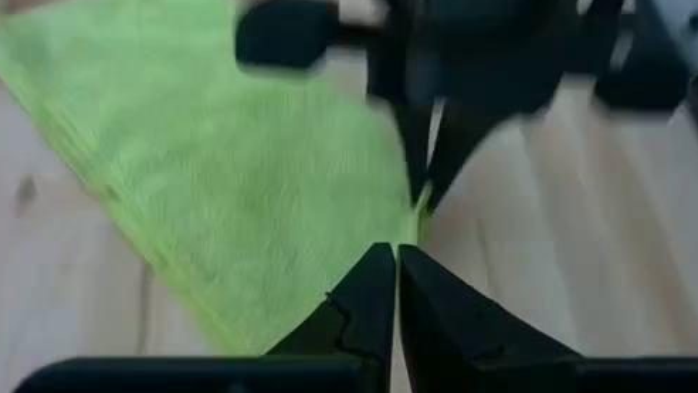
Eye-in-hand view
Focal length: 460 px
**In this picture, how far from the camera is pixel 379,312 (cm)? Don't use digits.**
seven centimetres

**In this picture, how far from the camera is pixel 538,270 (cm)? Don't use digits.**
twenty-seven centimetres

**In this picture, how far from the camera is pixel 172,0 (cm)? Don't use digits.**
thirty-two centimetres

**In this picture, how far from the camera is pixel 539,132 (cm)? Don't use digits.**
thirty-one centimetres

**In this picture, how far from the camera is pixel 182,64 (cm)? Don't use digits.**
thirty centimetres

